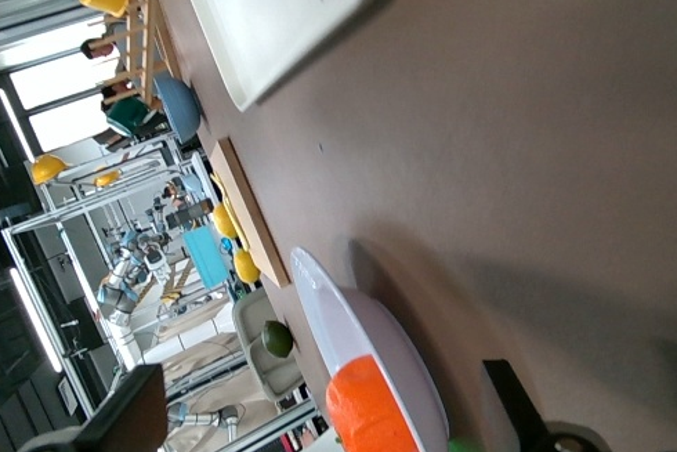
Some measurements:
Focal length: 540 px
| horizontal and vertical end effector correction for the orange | 16 mm to the right / 106 mm down |
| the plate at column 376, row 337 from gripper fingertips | 133 mm |
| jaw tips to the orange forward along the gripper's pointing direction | 145 mm |
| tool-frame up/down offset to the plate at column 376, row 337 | 45 mm down |
